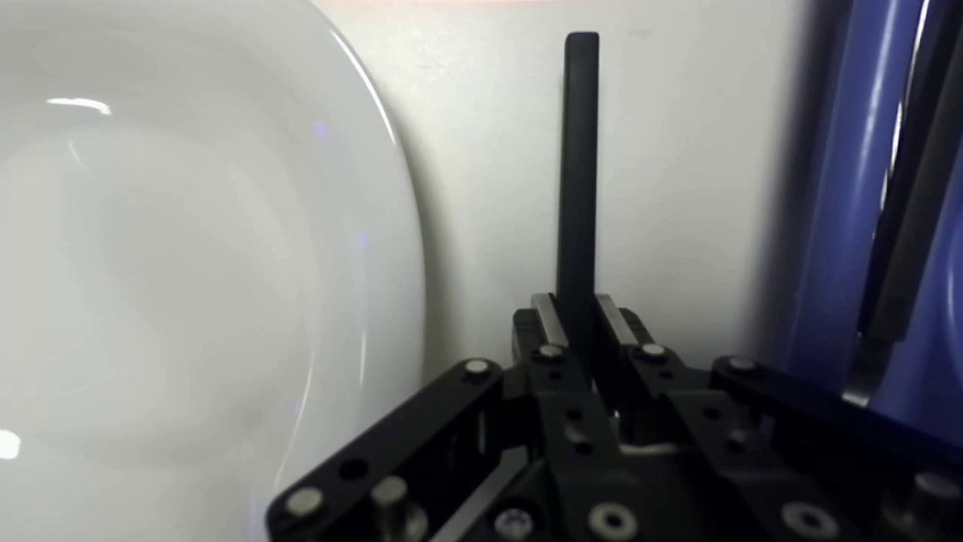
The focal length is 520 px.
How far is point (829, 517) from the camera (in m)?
0.069
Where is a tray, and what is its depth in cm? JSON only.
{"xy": [843, 225], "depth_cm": 12.4}
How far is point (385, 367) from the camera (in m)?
0.156
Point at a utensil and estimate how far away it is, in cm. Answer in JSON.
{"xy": [580, 165], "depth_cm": 16.2}
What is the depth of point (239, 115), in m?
0.156
